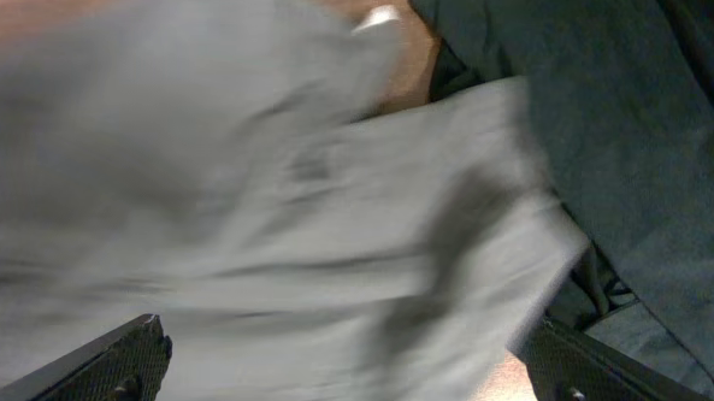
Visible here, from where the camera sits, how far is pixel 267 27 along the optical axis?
412 mm

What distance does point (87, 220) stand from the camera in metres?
0.349

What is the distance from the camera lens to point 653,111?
363 mm

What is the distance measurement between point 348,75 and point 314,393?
29.9 cm

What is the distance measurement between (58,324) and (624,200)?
497 millimetres

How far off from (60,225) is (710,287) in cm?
56.0

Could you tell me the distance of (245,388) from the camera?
0.318 m

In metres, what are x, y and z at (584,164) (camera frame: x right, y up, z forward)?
(0.203, 0.032, 0.351)

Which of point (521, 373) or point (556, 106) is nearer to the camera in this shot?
point (521, 373)

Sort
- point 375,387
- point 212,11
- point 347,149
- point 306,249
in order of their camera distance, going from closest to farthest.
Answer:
point 375,387, point 306,249, point 347,149, point 212,11

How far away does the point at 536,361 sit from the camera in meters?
0.094

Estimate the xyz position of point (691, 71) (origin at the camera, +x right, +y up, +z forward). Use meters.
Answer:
(0.320, 0.123, 0.376)

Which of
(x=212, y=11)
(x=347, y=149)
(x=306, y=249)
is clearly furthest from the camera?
(x=212, y=11)

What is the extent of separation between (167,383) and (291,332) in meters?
0.108

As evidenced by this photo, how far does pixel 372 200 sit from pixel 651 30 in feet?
1.083

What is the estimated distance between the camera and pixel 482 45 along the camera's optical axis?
1.272 ft

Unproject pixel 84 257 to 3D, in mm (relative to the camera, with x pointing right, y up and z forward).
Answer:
(-243, -51, 341)

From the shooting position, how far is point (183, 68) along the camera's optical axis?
395 mm

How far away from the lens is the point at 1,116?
372mm

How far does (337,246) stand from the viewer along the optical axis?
353 millimetres

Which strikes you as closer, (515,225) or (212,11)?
(515,225)

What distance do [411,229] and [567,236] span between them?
13.4 centimetres

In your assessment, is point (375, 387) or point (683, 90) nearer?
point (375, 387)
